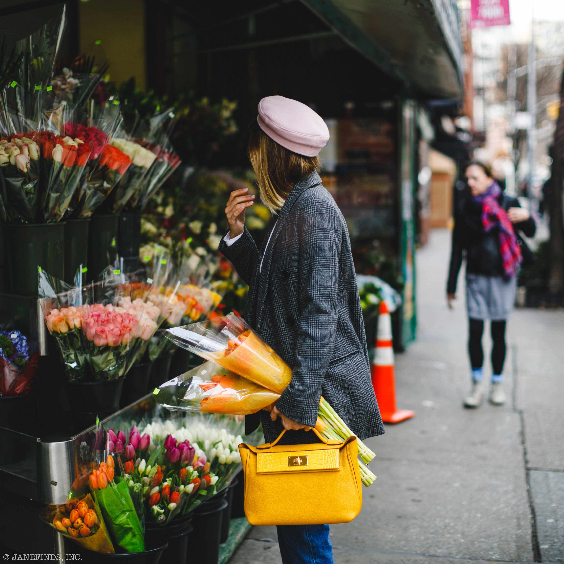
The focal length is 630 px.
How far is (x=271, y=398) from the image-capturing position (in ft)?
6.70

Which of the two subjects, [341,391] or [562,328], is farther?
[562,328]

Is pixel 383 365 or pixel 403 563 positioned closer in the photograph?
pixel 403 563

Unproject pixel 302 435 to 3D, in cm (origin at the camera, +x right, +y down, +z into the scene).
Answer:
(7, 52, 214)

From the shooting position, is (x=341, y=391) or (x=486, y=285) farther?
(x=486, y=285)

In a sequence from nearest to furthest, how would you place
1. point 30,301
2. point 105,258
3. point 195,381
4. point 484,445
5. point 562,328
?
point 195,381 < point 30,301 < point 105,258 < point 484,445 < point 562,328

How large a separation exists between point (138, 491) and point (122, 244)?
1.25 metres

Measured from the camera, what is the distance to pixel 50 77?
2.62 metres

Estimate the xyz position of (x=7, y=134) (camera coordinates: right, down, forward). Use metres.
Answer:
(-1.07, -0.57, 2.44)

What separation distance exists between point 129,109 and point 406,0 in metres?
1.69

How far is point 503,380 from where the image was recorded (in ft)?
19.8

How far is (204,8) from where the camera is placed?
5.25 m

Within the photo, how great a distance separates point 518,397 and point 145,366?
3.96m

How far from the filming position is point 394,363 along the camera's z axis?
6.59 m

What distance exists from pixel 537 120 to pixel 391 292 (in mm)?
32303

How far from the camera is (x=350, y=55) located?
257 inches

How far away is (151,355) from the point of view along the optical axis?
9.37ft

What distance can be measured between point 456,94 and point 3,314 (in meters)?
6.04

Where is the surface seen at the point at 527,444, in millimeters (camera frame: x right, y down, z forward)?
(1780, 1179, 4547)

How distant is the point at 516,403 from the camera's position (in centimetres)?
545

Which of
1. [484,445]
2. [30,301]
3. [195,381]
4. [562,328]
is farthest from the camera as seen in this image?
[562,328]

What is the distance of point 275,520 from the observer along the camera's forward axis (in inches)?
81.0

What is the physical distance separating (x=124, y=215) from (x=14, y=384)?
101cm
